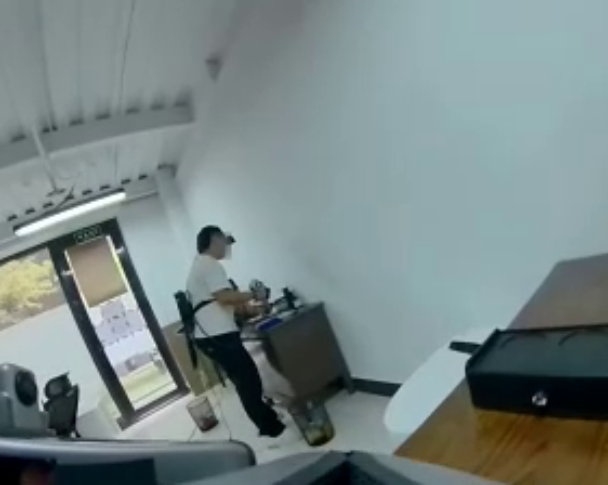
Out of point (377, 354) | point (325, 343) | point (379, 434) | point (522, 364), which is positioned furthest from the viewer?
point (325, 343)

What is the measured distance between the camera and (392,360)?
182.9 centimetres

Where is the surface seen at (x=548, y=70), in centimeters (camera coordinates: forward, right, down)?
(84.5, 75.1, -58.8)

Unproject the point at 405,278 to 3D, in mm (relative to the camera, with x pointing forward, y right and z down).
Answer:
(1591, 512, 173)

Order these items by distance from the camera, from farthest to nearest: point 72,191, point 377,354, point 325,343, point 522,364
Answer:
point 72,191 → point 325,343 → point 377,354 → point 522,364

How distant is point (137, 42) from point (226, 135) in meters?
0.950

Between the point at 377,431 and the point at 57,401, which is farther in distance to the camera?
the point at 57,401

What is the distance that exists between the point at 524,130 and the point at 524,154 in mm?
82

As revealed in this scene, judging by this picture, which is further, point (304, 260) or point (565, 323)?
point (304, 260)

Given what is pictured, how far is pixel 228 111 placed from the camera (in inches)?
99.68

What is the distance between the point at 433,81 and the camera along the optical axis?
119.5 cm

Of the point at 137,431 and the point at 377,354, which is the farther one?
the point at 137,431

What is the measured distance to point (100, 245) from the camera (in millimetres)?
3982

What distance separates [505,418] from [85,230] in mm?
4734

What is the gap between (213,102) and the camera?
270.3 cm

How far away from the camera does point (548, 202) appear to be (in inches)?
37.61

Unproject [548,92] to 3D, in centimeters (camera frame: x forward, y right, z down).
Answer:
(86.5, 76.1, -52.1)

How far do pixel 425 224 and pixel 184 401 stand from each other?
366.0 cm

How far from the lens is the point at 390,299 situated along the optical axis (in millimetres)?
1713

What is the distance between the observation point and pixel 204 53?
8.029 feet

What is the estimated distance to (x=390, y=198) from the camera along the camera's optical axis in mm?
1535

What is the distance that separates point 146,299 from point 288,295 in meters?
2.528

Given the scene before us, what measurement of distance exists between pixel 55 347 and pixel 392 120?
4.371 metres
